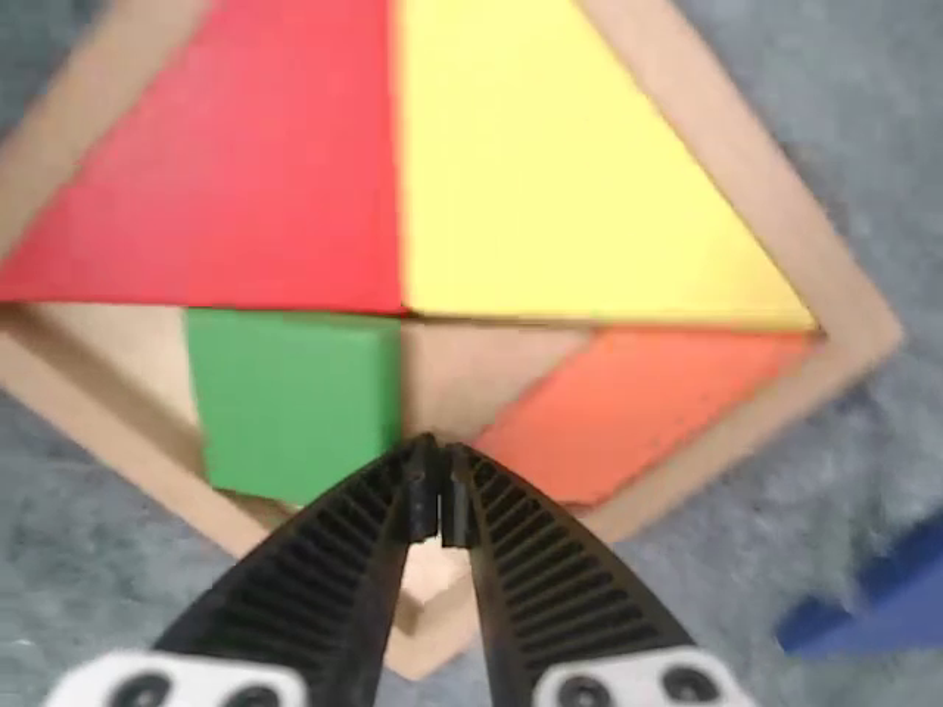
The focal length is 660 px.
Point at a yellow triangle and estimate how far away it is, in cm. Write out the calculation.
Pixel: (554, 199)
Edges: (607, 47), (607, 318)
Size in pixels = 318 - 47 = 271 px
Real size ~ 4.1 cm
Depth = focal length * real size / size in pixels = 660 * 4.1 / 271 = 10.0 cm
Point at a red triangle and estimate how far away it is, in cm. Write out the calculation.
Pixel: (240, 187)
Edges: (201, 30), (201, 304)
Size in pixels = 304 - 30 = 274 px
Real size ~ 4.0 cm
Depth = focal length * real size / size in pixels = 660 * 4.0 / 274 = 9.6 cm
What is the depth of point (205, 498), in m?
0.125
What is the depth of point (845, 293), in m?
0.109
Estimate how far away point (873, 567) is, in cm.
14.2
